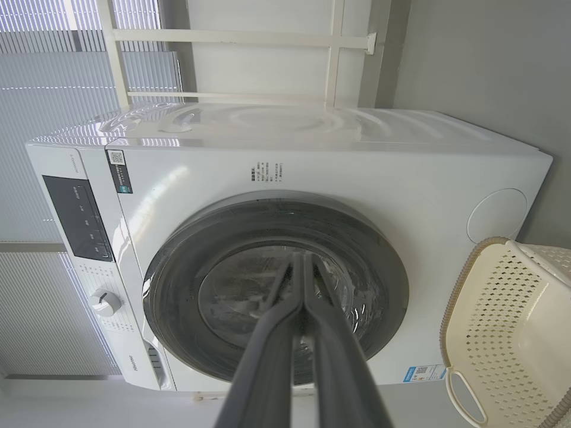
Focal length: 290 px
Operator: Which is at a greater distance from the camera, the spot at (27, 387) or the spot at (375, 356)?
Robot: The spot at (27, 387) lies farther out.
Operator: How far is it from the spot at (50, 392) over to the spot at (134, 184)?
Robot: 252.4 cm
Operator: Need depth of the spot at (477, 195) from the camera.
Robot: 46.9 cm.
Operator: What's the distance to the spot at (134, 184) from the camera position?
Robot: Looks like 44.5 cm.
Operator: I need to know which is nearer the camera, the spot at (50, 392) or the spot at (93, 98).
Robot: The spot at (93, 98) is the nearer one.
